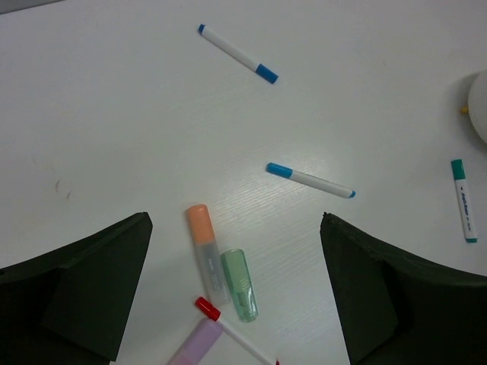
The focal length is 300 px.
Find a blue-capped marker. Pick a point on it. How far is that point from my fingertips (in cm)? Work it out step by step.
Where the fingertips would meet: pixel (232, 220), depth: about 14.9 cm
Blue-capped marker: pixel (225, 46), depth: about 39.7 cm
Forward = object depth - fingertip depth = 39.7 - 14.9 = 24.8 cm
Right of the fingertips: about -2.1 cm
Down from the fingertips: about -20.1 cm
Distance = sqrt(forward^2 + right^2 + down^2) = sqrt(24.8^2 + (-2.1)^2 + (-20.1)^2) = 32.0 cm
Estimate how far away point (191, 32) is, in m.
0.392
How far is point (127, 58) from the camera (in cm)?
37.0
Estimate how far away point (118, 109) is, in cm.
35.9
